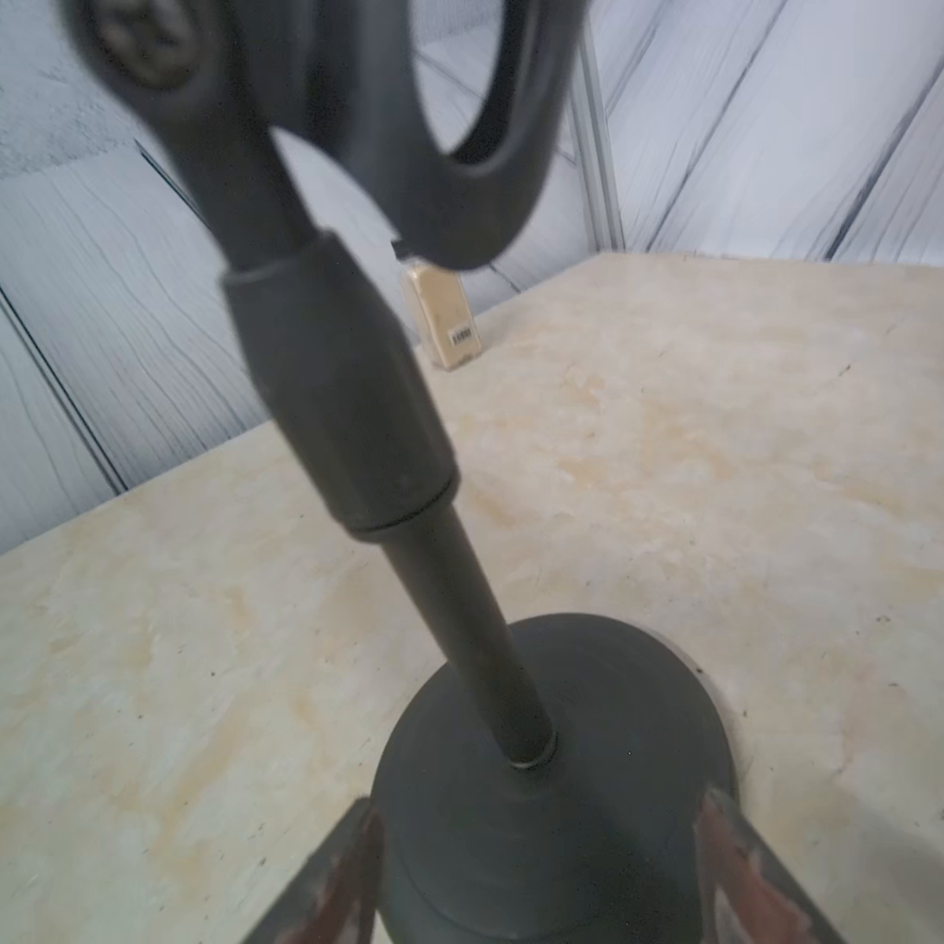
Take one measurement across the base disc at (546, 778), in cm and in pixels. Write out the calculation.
Physical size ≈ 10.6 cm
Edges: (375, 780), (734, 777)
Size in pixels = √((734 − 375)² + (780 − 777)²) = 359 px
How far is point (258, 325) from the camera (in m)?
0.071
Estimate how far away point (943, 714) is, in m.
0.153
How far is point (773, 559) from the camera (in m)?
0.213
